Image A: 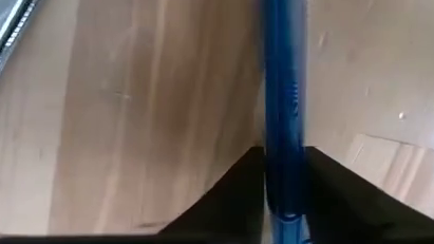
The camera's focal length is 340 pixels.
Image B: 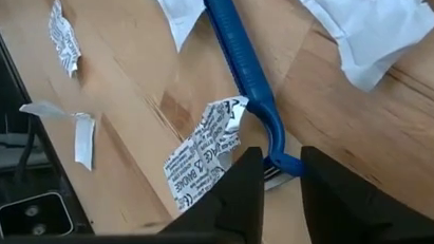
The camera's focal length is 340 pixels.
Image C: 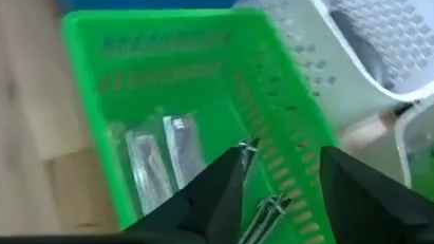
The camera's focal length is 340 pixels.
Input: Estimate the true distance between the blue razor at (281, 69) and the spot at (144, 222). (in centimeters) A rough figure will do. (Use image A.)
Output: 6
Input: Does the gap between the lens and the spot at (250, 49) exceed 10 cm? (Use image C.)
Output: Yes.
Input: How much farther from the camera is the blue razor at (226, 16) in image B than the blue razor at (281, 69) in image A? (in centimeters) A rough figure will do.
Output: 4
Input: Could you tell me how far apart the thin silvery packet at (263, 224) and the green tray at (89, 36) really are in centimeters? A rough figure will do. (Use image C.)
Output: 13
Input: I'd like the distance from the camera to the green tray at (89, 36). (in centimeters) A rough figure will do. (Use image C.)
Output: 16
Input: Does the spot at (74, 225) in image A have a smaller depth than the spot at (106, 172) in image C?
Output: Yes.
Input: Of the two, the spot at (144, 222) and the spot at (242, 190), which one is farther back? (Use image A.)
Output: spot at (144, 222)
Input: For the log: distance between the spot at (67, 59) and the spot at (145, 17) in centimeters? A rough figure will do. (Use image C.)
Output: 7
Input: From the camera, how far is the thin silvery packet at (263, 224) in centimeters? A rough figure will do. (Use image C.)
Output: 19
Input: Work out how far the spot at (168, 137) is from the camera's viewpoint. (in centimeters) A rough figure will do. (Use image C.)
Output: 19
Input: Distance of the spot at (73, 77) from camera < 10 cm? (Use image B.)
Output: No.
